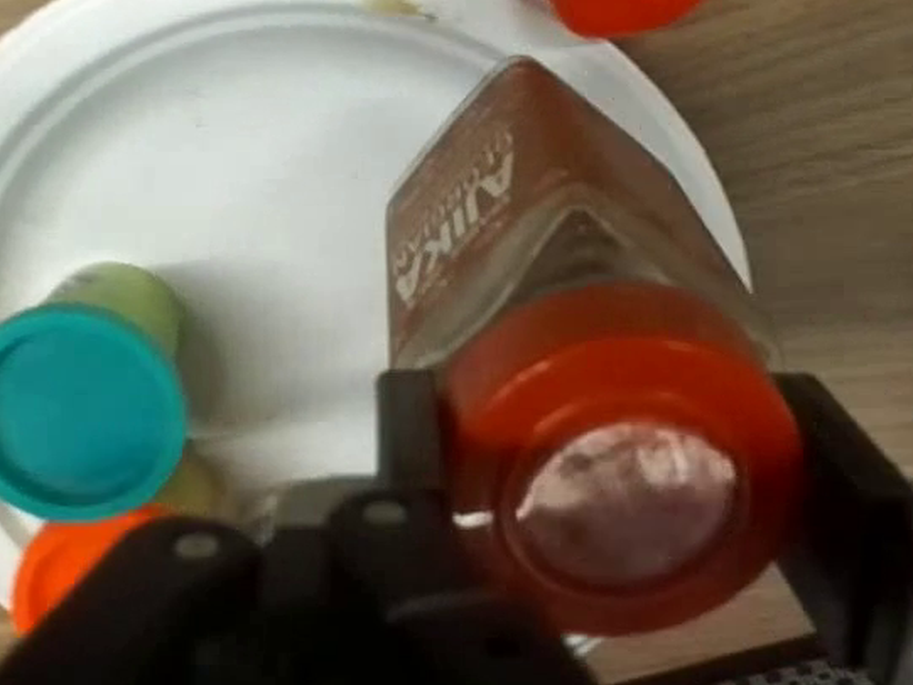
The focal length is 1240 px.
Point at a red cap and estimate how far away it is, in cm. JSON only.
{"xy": [621, 431], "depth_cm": 14.1}
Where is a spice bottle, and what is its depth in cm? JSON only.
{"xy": [569, 304], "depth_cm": 15.0}
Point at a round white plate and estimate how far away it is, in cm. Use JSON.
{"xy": [179, 132], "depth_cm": 30.3}
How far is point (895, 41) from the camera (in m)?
0.292
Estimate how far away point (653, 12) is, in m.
0.254
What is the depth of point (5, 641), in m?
0.371
